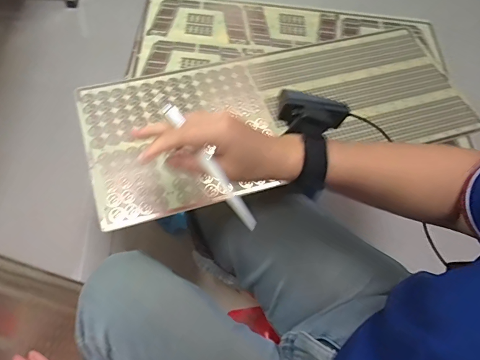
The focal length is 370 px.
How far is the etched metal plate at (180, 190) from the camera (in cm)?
53.9
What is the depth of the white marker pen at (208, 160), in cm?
35.3
